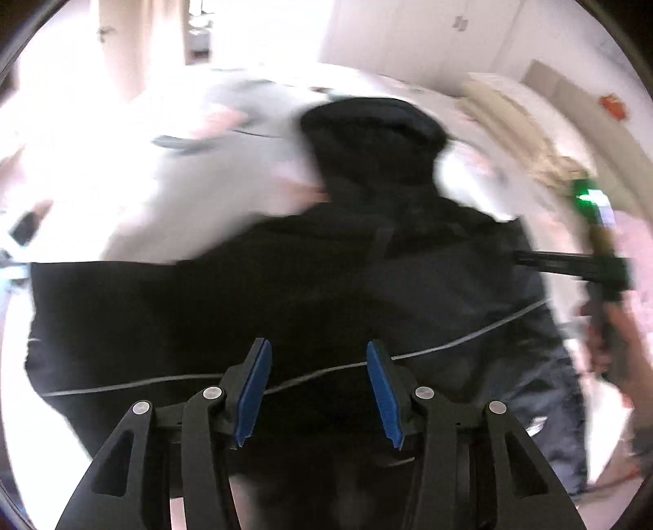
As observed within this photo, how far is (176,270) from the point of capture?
0.734 ft

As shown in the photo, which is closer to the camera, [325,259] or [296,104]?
[325,259]

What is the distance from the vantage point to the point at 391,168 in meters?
0.333

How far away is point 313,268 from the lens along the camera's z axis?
0.794 ft

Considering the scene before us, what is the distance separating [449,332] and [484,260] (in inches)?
5.22

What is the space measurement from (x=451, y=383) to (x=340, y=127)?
0.371 m

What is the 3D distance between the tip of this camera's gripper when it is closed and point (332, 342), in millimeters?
85

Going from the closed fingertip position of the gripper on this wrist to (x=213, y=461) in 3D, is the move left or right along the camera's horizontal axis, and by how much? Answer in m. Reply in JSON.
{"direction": "left", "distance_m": 0.026}

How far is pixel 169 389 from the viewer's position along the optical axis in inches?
6.71

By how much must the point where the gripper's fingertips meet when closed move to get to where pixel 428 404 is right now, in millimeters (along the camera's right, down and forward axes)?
(33, 4, -65)

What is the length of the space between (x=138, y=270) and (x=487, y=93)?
1322 millimetres

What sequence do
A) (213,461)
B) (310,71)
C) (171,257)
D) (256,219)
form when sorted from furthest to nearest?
(310,71) → (256,219) → (171,257) → (213,461)

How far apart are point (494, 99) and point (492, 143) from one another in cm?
28.4

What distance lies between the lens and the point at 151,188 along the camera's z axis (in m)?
0.278

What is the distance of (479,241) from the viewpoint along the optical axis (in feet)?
1.017

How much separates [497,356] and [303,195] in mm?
316

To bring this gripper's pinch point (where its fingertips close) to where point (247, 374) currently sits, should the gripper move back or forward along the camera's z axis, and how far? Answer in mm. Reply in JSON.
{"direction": "back", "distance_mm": 45}

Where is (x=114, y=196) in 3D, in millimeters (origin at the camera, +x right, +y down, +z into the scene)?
(-302, -119, 260)

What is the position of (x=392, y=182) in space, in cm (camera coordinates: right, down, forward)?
(9.4, -13.0, 31.3)

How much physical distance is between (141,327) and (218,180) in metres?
0.214

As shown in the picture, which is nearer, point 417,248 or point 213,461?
point 213,461

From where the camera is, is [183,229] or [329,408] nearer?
[329,408]

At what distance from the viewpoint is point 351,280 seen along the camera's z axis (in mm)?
247

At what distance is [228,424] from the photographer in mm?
63

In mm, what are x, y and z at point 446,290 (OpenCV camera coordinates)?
(142, 13, 263)

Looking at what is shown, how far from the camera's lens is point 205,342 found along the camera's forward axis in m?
0.197

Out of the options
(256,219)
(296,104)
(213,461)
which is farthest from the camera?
(296,104)
